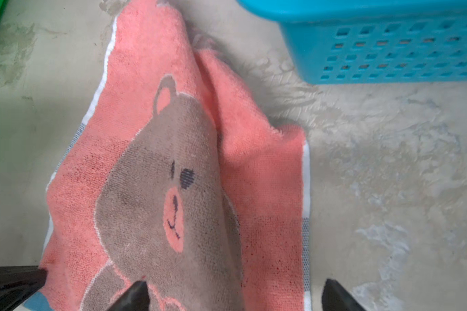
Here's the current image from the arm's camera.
Query: right or left: the blue basket at <336, 28> position relative to gripper in the photo? Format: JSON
Result: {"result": "right"}
Query: how far and which way, in camera directions (left/right, up/down, forward/back), is the coral cloth at <179, 186> from the blue basket at <336, 28>? Give it in inches. Roughly is fine. Positive means right and up and forward. Format: JSON
Result: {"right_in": -3, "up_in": -3, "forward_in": 2}
